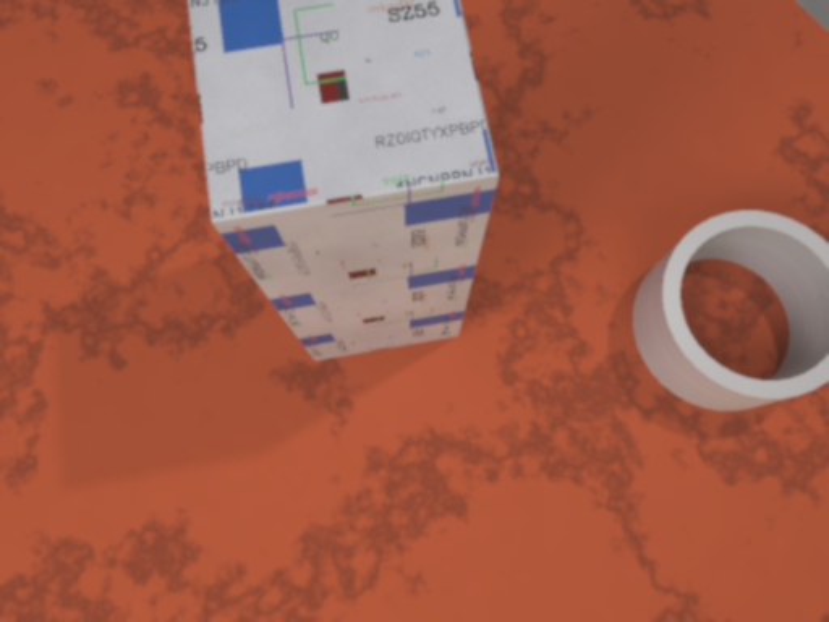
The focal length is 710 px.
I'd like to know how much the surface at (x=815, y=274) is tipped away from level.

90 degrees.

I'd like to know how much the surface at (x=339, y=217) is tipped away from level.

90 degrees.

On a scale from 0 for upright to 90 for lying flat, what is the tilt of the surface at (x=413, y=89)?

90 degrees.

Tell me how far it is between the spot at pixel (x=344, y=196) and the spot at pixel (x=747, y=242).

25.8 centimetres.

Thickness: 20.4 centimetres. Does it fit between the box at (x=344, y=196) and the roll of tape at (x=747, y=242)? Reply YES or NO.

NO.

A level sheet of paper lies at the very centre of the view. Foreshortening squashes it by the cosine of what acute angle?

15 degrees.

